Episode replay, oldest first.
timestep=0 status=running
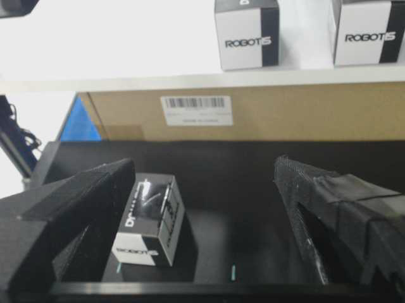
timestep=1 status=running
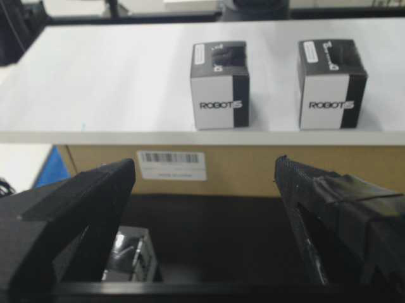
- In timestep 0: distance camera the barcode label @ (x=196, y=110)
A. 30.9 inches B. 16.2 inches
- B
